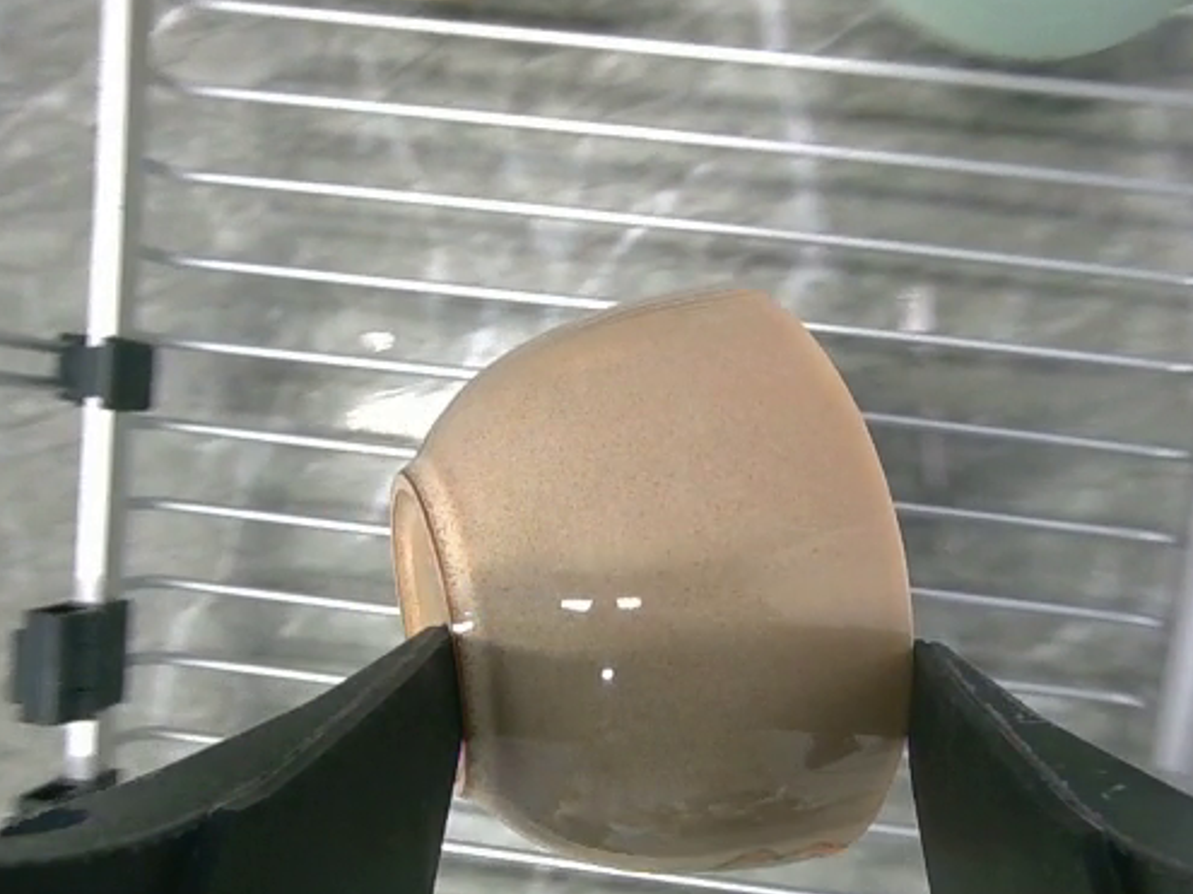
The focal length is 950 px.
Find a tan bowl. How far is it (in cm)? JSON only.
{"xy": [644, 516], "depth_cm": 13.6}
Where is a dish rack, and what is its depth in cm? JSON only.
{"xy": [579, 140], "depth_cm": 30.1}
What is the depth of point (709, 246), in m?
0.30
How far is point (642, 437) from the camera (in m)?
0.14
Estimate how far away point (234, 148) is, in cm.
30.6
